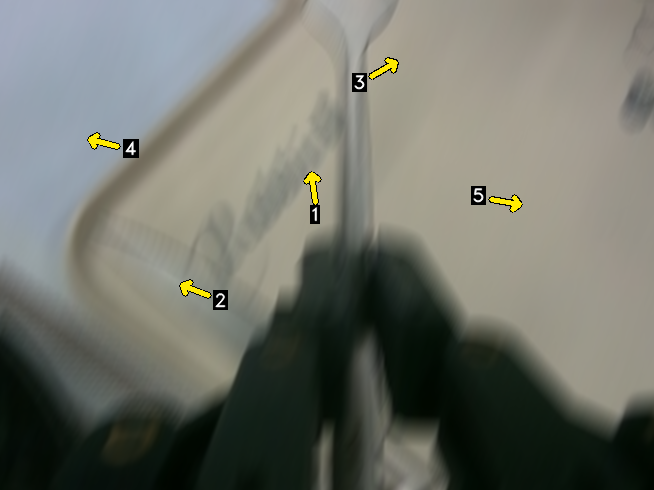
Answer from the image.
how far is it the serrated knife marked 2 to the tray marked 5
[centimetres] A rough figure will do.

roughly 16 cm

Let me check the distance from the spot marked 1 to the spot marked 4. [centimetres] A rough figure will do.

~9 cm

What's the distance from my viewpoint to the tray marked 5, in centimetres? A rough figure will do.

It's about 22 cm away.

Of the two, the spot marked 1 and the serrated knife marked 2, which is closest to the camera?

The serrated knife marked 2 is closer to the camera.

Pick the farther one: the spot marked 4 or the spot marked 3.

The spot marked 3, it's more distant.

